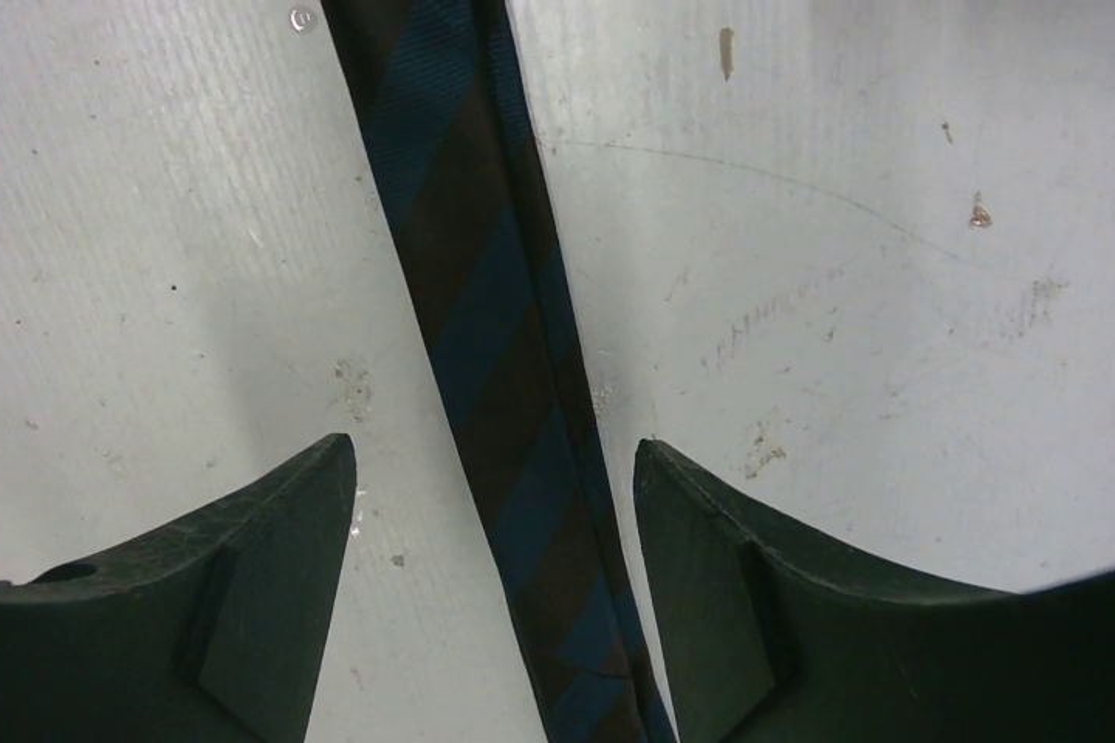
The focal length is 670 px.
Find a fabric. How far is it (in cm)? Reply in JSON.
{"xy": [426, 50], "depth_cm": 16.8}
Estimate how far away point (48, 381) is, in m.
0.200
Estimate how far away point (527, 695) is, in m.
0.259
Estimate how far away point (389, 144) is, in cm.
17.9
